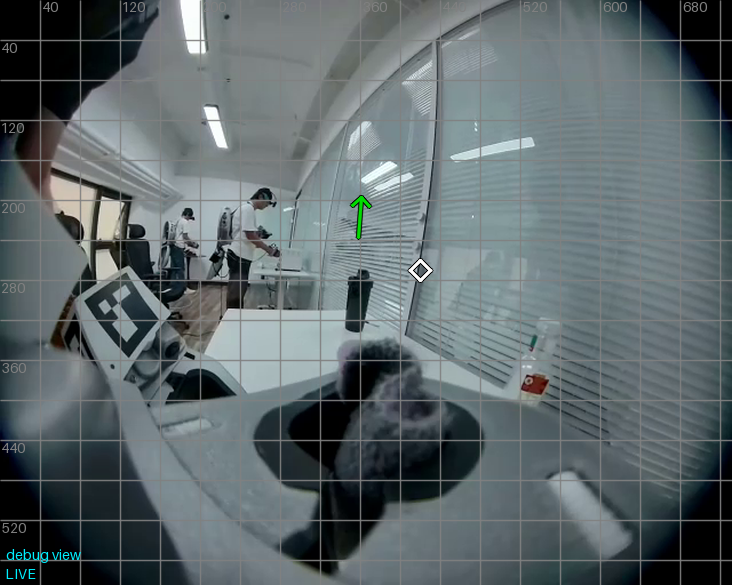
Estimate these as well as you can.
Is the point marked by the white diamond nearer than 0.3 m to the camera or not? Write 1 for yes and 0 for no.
0

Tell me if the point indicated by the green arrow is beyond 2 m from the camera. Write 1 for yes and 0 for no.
0

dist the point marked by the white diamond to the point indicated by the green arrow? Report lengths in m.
0.68 m.

